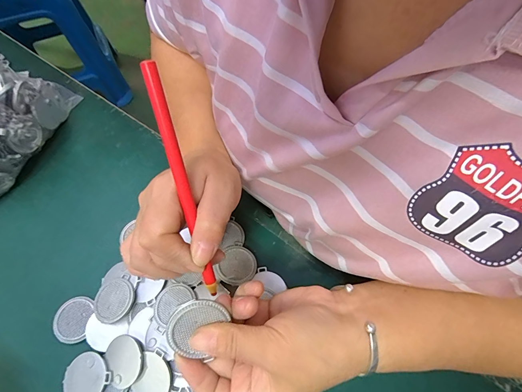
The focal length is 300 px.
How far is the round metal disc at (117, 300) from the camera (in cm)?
28.6
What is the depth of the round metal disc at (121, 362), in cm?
26.0
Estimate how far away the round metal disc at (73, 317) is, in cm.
28.5
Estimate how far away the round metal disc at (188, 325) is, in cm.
19.2
